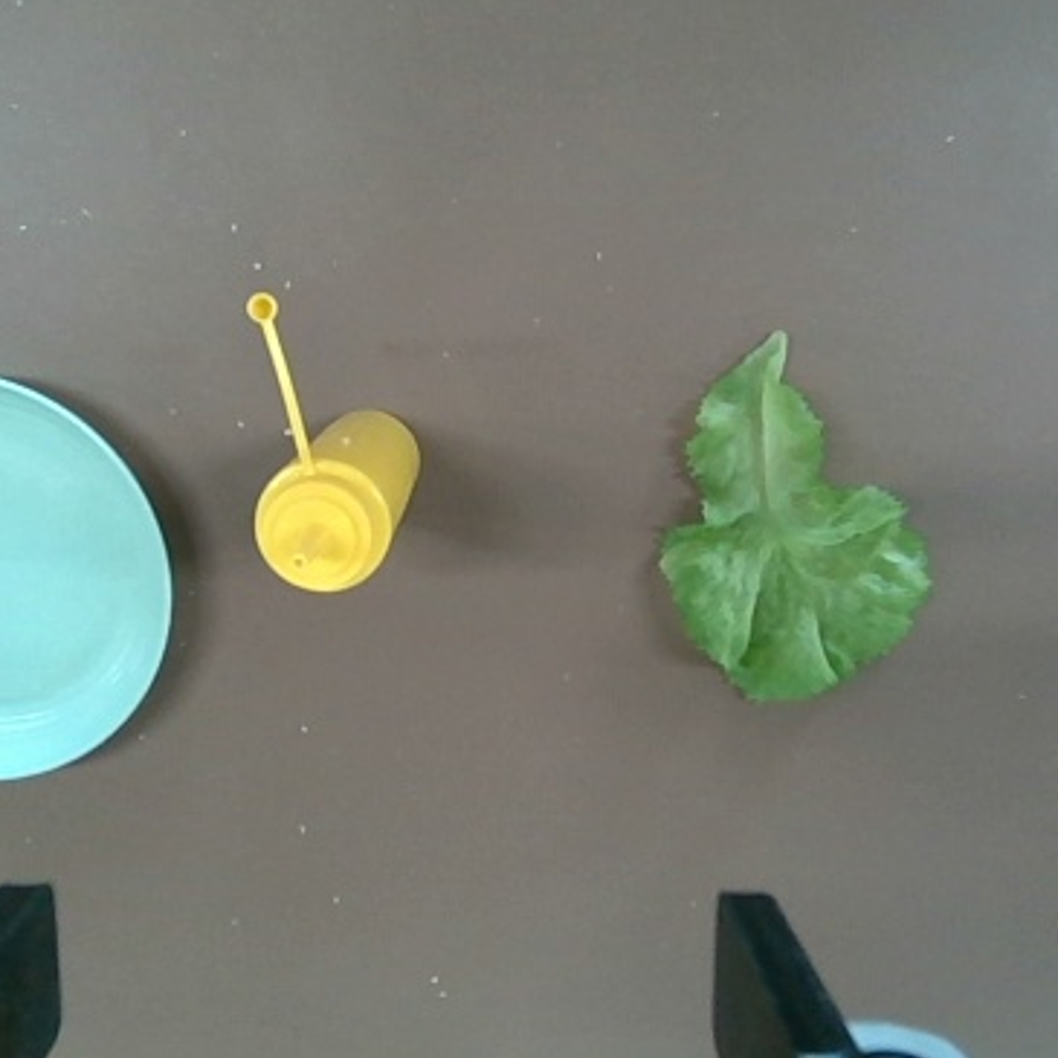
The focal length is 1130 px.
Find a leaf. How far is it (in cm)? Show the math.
Pixel: (801, 584)
Opposite edges: (696, 427), (862, 665)
Apparent span = √((862 − 696)² + (665 − 427)²) = 290 px
Physical span ≈ 14.2 cm
Distance from the camera = focal length × physical span ÷ apparent span = 1130 × 14.2 ÷ 290 = 55.3 cm
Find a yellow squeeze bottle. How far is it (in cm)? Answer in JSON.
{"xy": [331, 511], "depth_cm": 37.6}
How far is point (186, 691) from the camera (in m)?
0.56
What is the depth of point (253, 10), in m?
0.49
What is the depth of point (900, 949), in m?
0.57
